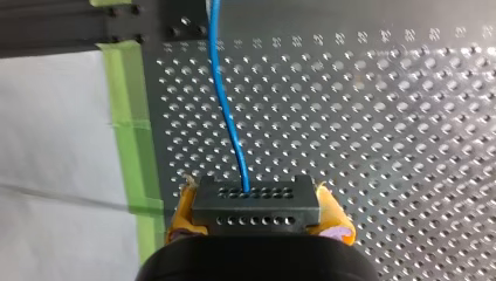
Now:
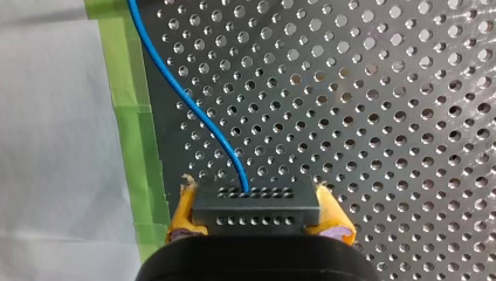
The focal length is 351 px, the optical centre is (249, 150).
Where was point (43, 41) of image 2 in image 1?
[96, 215]
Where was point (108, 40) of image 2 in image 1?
[142, 227]
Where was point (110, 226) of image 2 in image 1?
out of view
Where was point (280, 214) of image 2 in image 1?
moved
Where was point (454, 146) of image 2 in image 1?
out of view
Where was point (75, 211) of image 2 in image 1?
out of view
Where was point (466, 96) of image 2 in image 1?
out of view
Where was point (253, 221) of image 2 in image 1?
moved
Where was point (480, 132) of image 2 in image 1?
out of view
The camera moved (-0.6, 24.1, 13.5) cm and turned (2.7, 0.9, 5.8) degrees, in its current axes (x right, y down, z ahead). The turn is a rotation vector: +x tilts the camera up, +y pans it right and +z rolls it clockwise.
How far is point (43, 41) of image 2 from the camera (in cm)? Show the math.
Same point in image 1: (96, 215)
Lens distortion: small
With the camera's turn undone = (96, 215) rotated by (-2.7, -0.9, -5.8) degrees = (96, 249)
Shift in y = 249 - 41 = 208 px
Pixels from centre = 249 - 150 = 99 px
Depth = (focal length × move down - pixels from centre × move ahead) / shift = (351 × 24.1 - 99 × 13.5) / 208 = (8459.1 - 1336.5) / 208 = 7122.6 / 208 = 34.2 cm
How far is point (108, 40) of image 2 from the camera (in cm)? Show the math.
Same point in image 1: (142, 227)
Lens distortion: small
With the camera's turn undone = (142, 227) rotated by (-2.7, -0.9, -5.8) degrees = (144, 256)
Shift in y = 256 - 40 = 216 px
Pixels from centre = 256 - 150 = 106 px
Depth = (focal length × move down - pixels from centre × move ahead) / shift = (351 × 24.1 - 106 × 13.5) / 216 = (8459.1 - 1431) / 216 = 7028.1 / 216 = 32.5 cm
